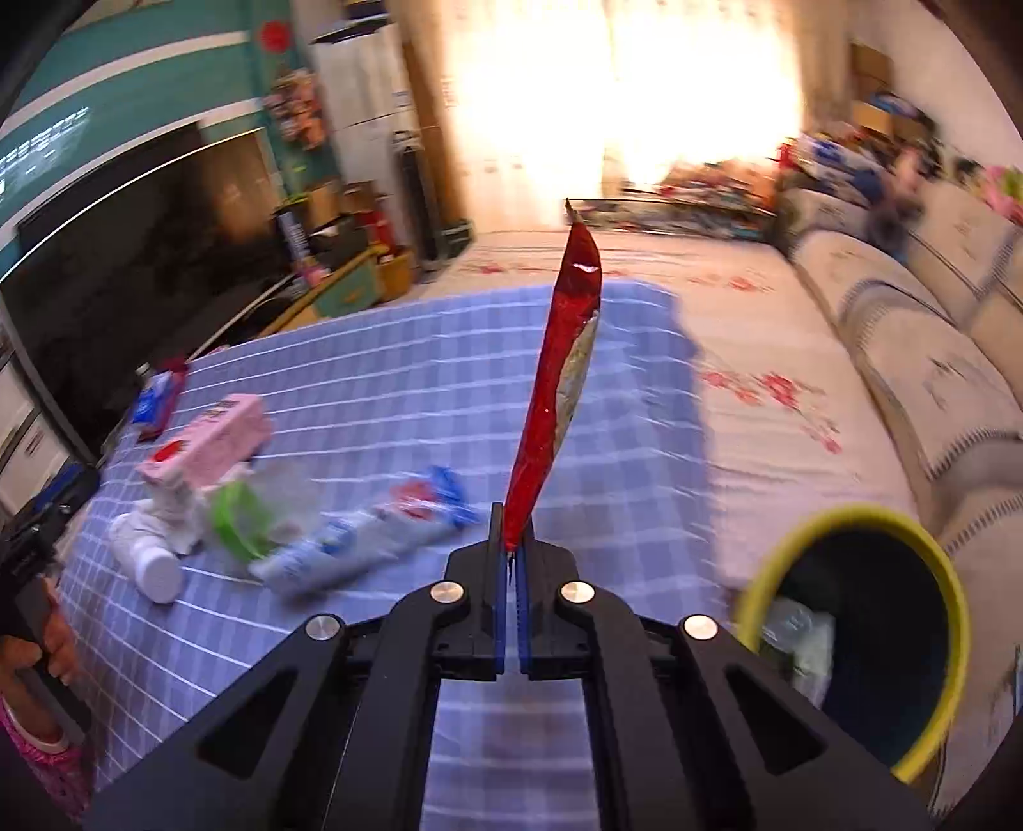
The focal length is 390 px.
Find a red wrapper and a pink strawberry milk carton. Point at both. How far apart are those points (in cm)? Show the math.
Red wrapper: at (566, 350), depth ≈ 10.1 cm
Pink strawberry milk carton: at (225, 434), depth ≈ 23.9 cm
Difference in the image plane ≈ 22.9 cm
Depth difference = 23.9 − 10.1 = 13.8 cm
Distance = √(difference in the image plane² + depth difference²) = √(22.9² + 13.8²) = 26.7 cm
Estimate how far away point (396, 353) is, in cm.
33.0
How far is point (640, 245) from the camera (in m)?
1.833
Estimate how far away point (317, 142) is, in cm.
168.0
